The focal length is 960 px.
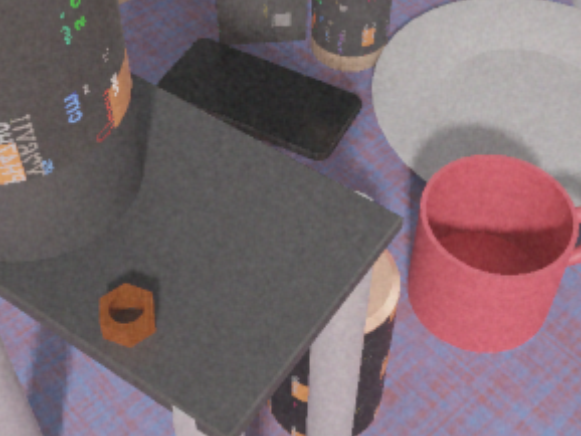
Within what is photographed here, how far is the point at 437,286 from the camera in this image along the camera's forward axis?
1.810 feet

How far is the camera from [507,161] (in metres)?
0.57

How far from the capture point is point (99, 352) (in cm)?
30.1

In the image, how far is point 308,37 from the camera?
29.50 inches

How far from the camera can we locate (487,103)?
701 mm

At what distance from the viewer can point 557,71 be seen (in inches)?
28.47
